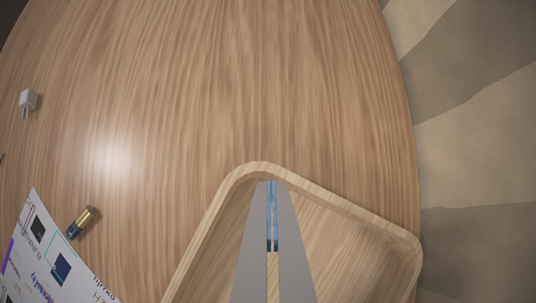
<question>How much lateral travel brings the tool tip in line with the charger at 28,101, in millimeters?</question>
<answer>left: 340 mm</answer>
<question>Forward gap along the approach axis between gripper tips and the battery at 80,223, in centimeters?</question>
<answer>4.2 cm</answer>
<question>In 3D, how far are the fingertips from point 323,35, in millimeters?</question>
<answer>241 mm</answer>
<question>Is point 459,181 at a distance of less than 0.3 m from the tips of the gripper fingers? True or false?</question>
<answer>true</answer>
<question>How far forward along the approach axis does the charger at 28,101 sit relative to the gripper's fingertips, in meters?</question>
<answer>0.123 m</answer>
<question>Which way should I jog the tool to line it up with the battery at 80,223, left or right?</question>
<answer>left</answer>
